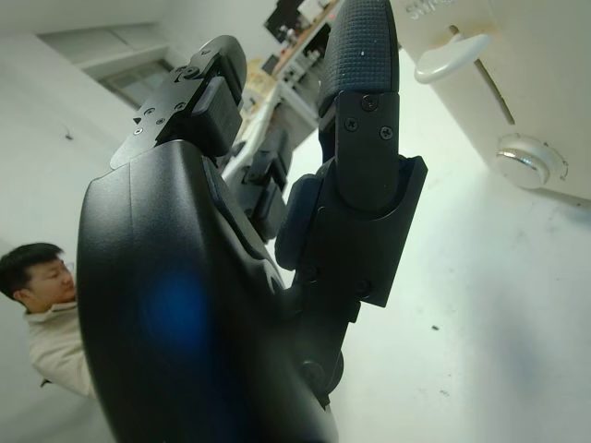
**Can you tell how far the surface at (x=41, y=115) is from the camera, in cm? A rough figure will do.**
I'd say 229 cm.

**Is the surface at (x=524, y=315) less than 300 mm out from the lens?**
Yes

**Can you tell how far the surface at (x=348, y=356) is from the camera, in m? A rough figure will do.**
The camera is 0.23 m from the surface at (x=348, y=356).

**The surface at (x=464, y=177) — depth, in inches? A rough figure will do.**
Depth: 10 in.

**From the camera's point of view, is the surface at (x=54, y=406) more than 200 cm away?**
No

